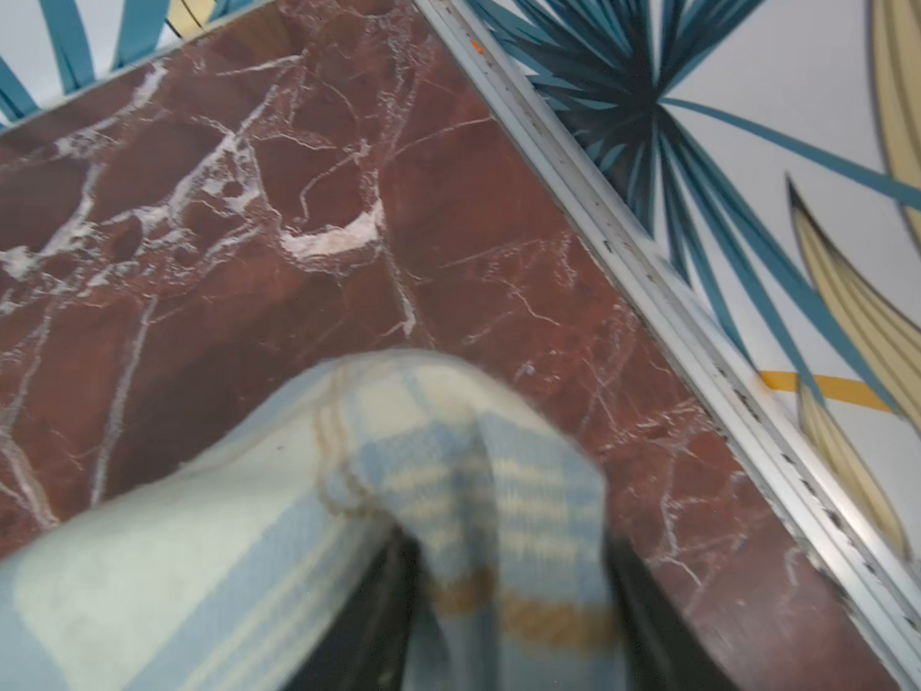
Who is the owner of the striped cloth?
The photo cannot show that.
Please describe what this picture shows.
A light cloth with blue and tan stripes is seen in front of a reddish-brown, marble-patterned surface with white veins, bordered by a metallic strip and a white area decorated with blue and beige leaf shapes.
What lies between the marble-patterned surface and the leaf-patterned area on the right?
A metallic strip lies between them.
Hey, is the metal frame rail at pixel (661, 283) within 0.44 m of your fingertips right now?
yes
